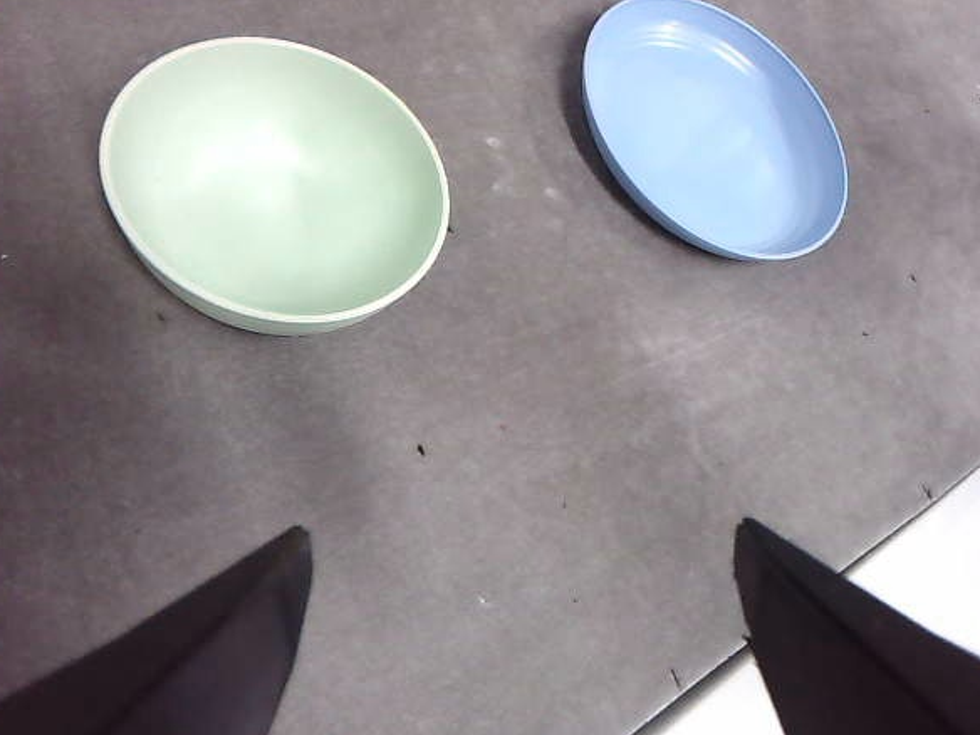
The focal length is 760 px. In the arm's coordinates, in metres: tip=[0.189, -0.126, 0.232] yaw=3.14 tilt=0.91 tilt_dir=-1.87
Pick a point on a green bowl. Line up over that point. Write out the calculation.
Green bowl: at (276, 185)
Where the gripper would land: (336, 683)
Offset right in the image ≈ -0.056 m
Offset up in the image ≈ 0.213 m
Image right, in the arm's axes = (cos(yaw), sin(yaw)) = (cos(3.14), sin(3.14)) = (-1.000, 0.002)
Image up, in the arm's axes = (-sin(yaw), cos(yaw)) = (-0.002, -1.000)
Move = offset right * image right + offset up * image up = -0.056 * (-1.000, 0.002) + 0.213 * (-0.002, -1.000) = (0.056, -0.213) m
Goal = tip + move = (0.189, -0.126) + (0.056, -0.213) = (0.245, -0.339) m
Distance to move = sqrt(0.056^2 + (-0.213)^2) = 0.220 m
Lined up before moving (within 0.02 m)? 0.220 >= 0.02, so no
